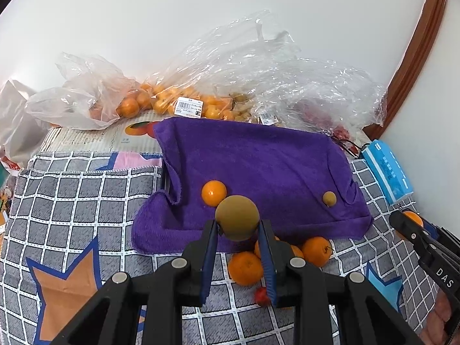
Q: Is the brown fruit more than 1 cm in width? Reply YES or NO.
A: YES
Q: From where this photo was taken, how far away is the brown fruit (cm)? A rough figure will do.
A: 11 cm
